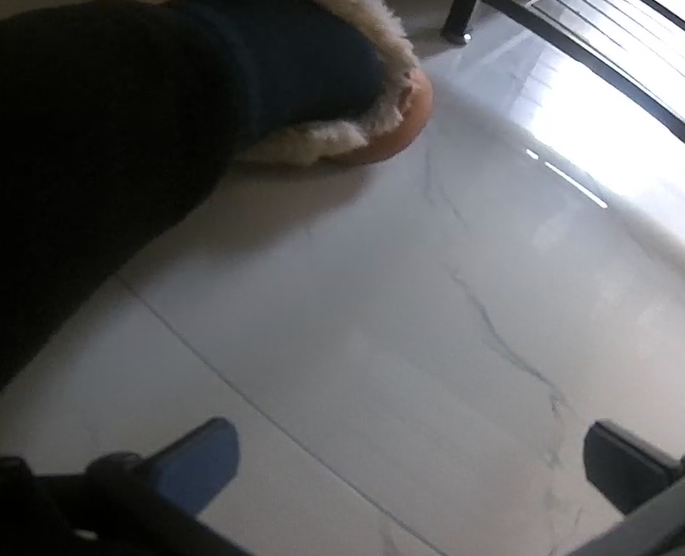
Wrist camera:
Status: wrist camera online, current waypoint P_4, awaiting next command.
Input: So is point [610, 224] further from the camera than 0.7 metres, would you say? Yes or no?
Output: No
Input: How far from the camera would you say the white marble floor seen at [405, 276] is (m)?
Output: Relative to the camera, the white marble floor seen at [405, 276] sits at a depth of 0.286 metres.
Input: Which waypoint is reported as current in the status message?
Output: The current waypoint is P_4.
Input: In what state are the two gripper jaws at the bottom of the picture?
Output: Open, spread apart
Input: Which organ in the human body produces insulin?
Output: The pancreas
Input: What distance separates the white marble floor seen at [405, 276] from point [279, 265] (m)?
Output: In the real scene, the white marble floor seen at [405, 276] and point [279, 265] are separated by 0.067 metres, point to point.
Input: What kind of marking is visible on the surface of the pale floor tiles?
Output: Grey, marble-like veins
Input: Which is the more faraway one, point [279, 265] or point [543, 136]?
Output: Of the two, point [279, 265] and point [543, 136], the farther is point [543, 136].
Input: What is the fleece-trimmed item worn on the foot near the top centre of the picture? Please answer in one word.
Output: Slipper
